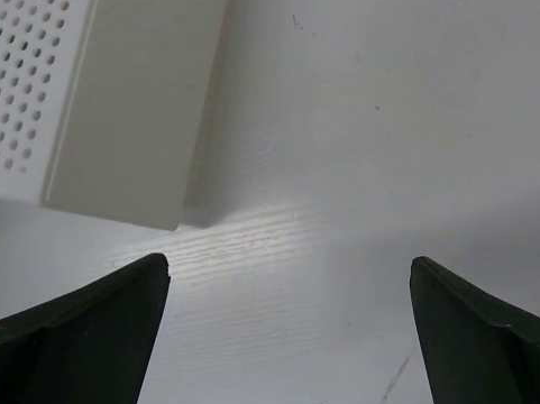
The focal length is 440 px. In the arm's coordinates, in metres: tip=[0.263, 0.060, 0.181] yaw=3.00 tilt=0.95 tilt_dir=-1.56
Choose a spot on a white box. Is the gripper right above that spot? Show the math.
White box: at (71, 65)
Going straight down, the gripper lands at: (344, 251)
Error right in the picture ≈ -0.110 m
Error up in the picture ≈ 0.087 m
Picture right, in the arm's axes = (cos(yaw), sin(yaw)) = (cos(3.00), sin(3.00)) = (-0.990, 0.141)
Picture up, in the arm's axes = (-sin(yaw), cos(yaw)) = (-0.141, -0.990)
Move = error right × picture right + error up × picture up = -0.110 × (-0.990, 0.141) + 0.087 × (-0.141, -0.990) = (0.097, -0.102) m
Goal = tip + move = (0.263, 0.060) + (0.097, -0.102) = (0.360, -0.042) m
Distance to move = √(0.097² + (-0.102)²) = 0.141 m
Lined up (within 0.02 m)? 0.141 ≥ 0.02, so no
